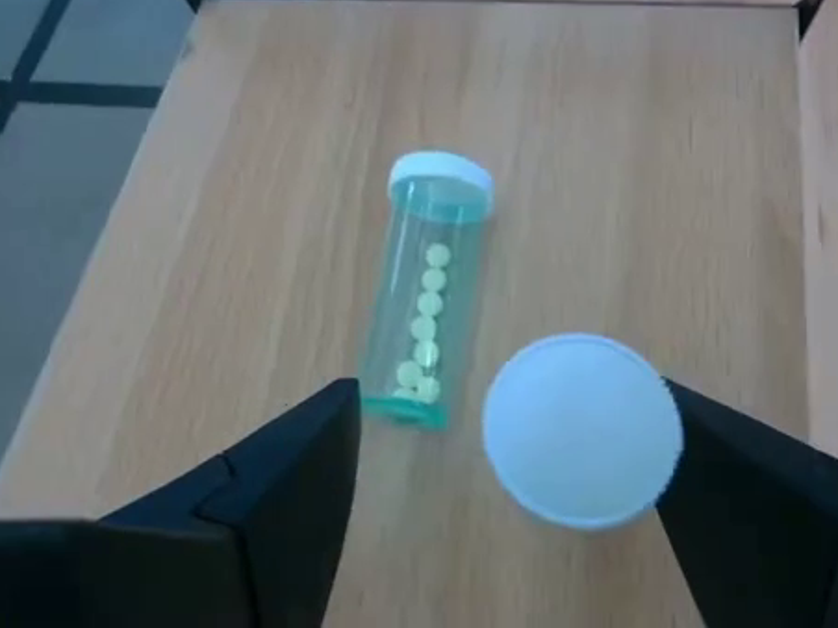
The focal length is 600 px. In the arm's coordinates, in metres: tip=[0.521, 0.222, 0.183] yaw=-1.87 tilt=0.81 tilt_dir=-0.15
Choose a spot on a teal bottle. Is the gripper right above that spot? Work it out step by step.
Teal bottle: at (427, 295)
Spot straight below the gripper: (497, 404)
Gap right in the picture ≈ -0.017 m
Gap up in the picture ≈ 0.035 m
Picture right, in the arm's axes = (cos(yaw), sin(yaw)) = (cos(-1.87), sin(-1.87)) = (-0.295, -0.956)
Picture up, in the arm's axes = (-sin(yaw), cos(yaw)) = (0.956, -0.295)
Move = gap right × picture right + gap up × picture up = -0.017 × (-0.295, -0.956) + 0.035 × (0.956, -0.295) = (0.038, 0.006) m
Target = tip + move = (0.521, 0.222) + (0.038, 0.006) = (0.559, 0.228) m
Distance to move = √(0.038² + 0.006²) = 0.038 m
Lined up (within 0.02 m)? 0.038 ≥ 0.02, so no
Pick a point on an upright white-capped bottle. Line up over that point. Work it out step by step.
Upright white-capped bottle: at (583, 430)
Spot straight below the gripper: (497, 404)
Gap right in the picture ≈ 0.014 m
Gap up in the picture ≈ -0.011 m
Picture right, in the arm's axes = (cos(yaw), sin(yaw)) = (cos(-1.87), sin(-1.87)) = (-0.295, -0.956)
Picture up, in the arm's axes = (-sin(yaw), cos(yaw)) = (0.956, -0.295)
Move = gap right × picture right + gap up × picture up = 0.014 × (-0.295, -0.956) + (-0.011) × (0.956, -0.295) = (-0.015, -0.010) m
Target = tip + move = (0.521, 0.222) + (-0.015, -0.010) = (0.506, 0.212) m
Distance to move = √((-0.015)² + (-0.010)²) = 0.018 m
Lined up already (within 0.02 m)? 0.018 < 0.02, so yes
